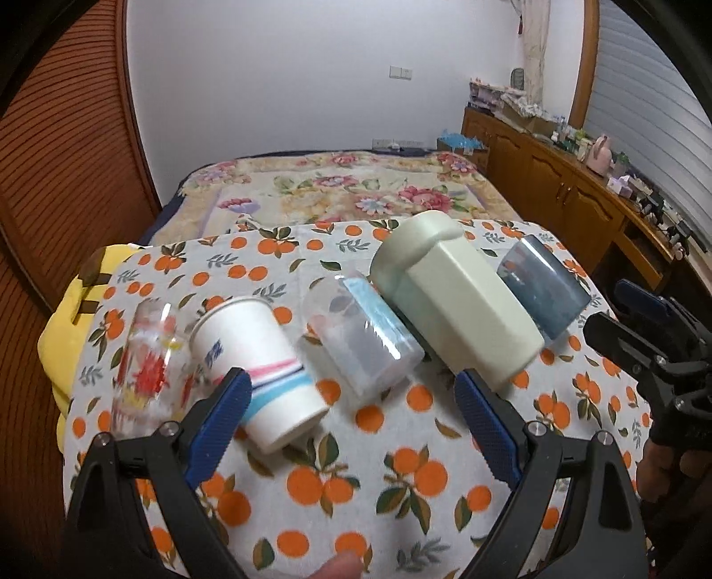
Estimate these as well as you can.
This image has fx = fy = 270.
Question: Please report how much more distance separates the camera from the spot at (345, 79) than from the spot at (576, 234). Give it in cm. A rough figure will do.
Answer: 41

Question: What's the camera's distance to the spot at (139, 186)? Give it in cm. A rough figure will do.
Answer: 77

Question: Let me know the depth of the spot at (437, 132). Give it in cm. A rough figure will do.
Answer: 185

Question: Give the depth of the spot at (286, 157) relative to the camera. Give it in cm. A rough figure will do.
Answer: 112

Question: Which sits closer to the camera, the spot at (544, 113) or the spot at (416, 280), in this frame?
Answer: spot at (416, 280)

